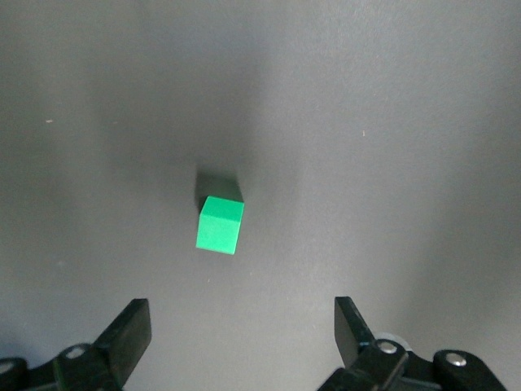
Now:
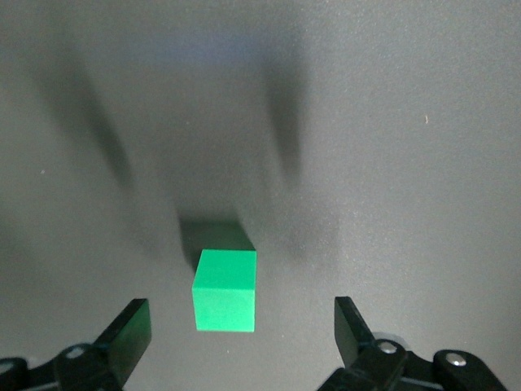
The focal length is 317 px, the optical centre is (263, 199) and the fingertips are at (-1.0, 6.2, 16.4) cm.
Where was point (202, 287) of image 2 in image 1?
[207, 214]
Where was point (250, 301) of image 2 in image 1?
[236, 230]
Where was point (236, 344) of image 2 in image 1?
[216, 274]
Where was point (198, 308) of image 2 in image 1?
[201, 229]
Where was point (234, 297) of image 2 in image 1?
[226, 226]
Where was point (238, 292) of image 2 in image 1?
[229, 221]
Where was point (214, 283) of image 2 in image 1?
[215, 214]
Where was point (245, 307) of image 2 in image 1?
[232, 234]
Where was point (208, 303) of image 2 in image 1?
[209, 226]
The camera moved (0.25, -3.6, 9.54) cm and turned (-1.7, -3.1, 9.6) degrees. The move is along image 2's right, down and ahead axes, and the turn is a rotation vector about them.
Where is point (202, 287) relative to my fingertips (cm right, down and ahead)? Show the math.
Match in image 1: (207, 214)
Lens distortion: small
Corrected for the turn = (207, 214) rotated by (1.7, 3.1, -9.6) degrees = (227, 212)
Shift in y = 212 − 287 = -75 px
Pixels from centre = 212 − 199 = 13 px
Depth = (focal length × move down − pixels from centre × move ahead) ÷ shift = (317 × (-3.6) − 13 × 9.54) ÷ (-75) = (-1141.2 − 124.02) ÷ (-75) = -1265.22 ÷ (-75) = 16.9 cm
Right of the camera = (x − centre x) × depth ÷ focal length = (202 − 263) × 16.9 ÷ 317 = -3.3 cm
Down from the camera = (y − centre y) × depth ÷ focal length = (287 − 199) × 16.9 ÷ 317 = 4.7 cm
Offset = (right, down, depth) − fingertips = (-3.3, 4.7, 16.9) − (-1.0, 6.2, 16.4) = (-2.3, -1.5, 0.5) cm
Would the fingertips close on that exact spot? maybe
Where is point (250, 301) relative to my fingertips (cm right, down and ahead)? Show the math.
Match in image 1: (236, 230)
Lens distortion: small
Corrected for the turn = (236, 230) rotated by (1.7, 3.1, -9.6) degrees = (258, 223)
Shift in y = 223 − 301 = -78 px
Pixels from centre = 223 − 199 = 24 px
Depth = (focal length × move down − pixels from centre × move ahead) ÷ shift = (317 × (-3.6) − 24 × 9.54) ÷ (-78) = (-1141.2 − 228.96) ÷ (-78) = -1370.16 ÷ (-78) = 17.6 cm
Right of the camera = (x − centre x) × depth ÷ focal length = (250 − 263) × 17.6 ÷ 317 = -0.7 cm
Down from the camera = (y − centre y) × depth ÷ focal length = (301 − 199) × 17.6 ÷ 317 = 5.7 cm
Offset = (right, down, depth) − fingertips = (-0.7, 5.7, 17.6) − (-1.0, 6.2, 16.4) = (0.3, -0.5, 1.2) cm
Would the fingertips close on that exact spot? maybe
